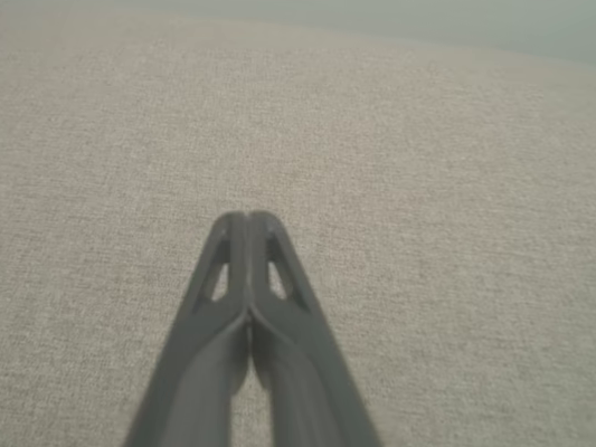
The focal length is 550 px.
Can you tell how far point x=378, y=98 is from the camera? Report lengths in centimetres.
36.0
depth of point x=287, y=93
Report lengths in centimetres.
34.8
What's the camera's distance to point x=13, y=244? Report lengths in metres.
0.229
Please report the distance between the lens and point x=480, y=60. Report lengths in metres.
0.443
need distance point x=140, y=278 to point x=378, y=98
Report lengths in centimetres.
20.6
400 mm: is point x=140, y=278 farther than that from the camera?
No.
